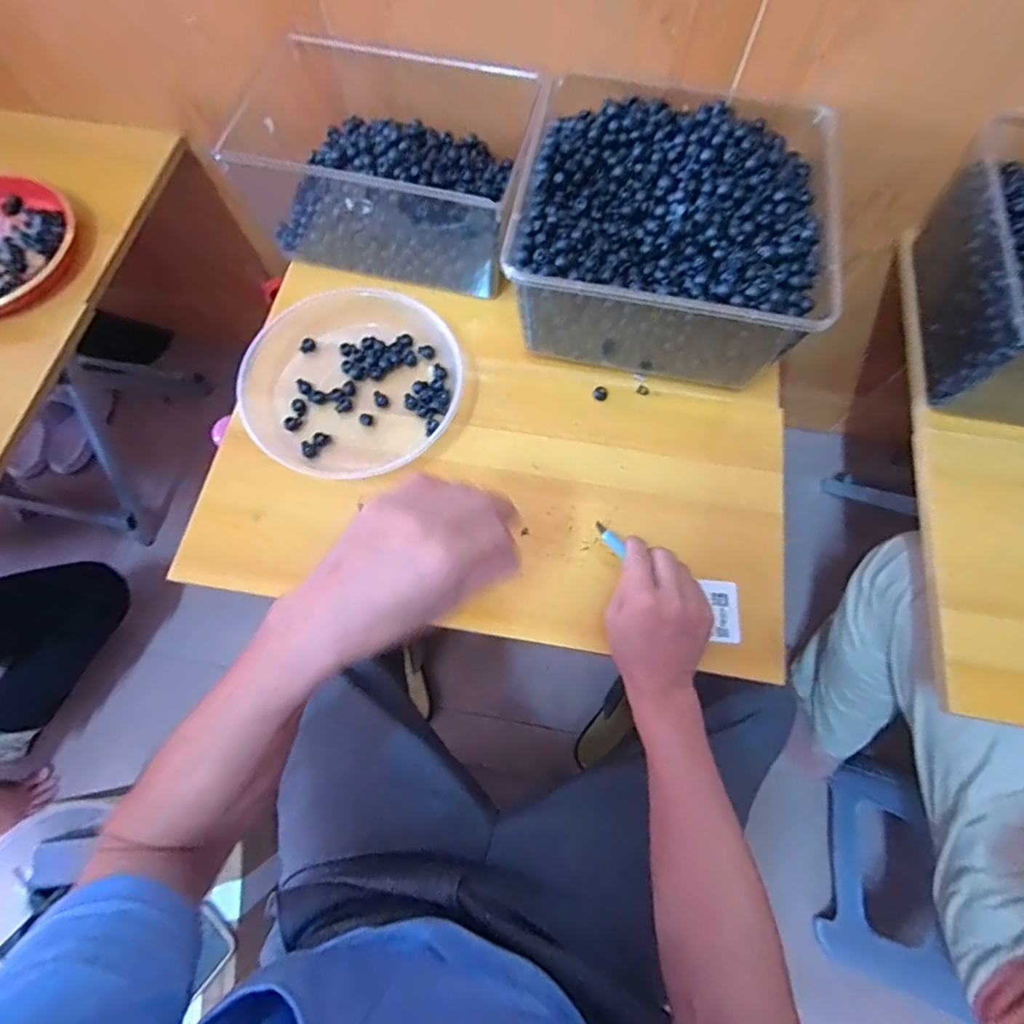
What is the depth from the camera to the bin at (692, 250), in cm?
57.6
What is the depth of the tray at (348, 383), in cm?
57.7
